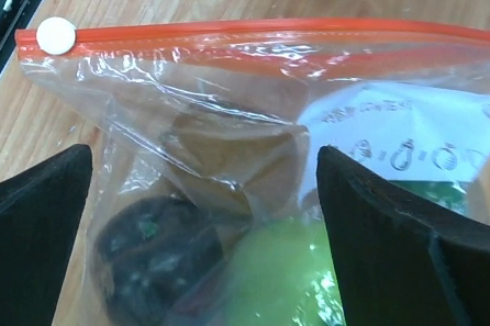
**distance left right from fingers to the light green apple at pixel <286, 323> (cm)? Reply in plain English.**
It's 3.4 centimetres to the right.

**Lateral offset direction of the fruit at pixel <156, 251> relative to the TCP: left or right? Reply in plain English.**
Left, I think.

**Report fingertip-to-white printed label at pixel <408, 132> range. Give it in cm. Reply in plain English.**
It's 9.0 centimetres.

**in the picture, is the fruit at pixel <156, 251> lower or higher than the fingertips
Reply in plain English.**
The fruit at pixel <156, 251> is lower in the picture.

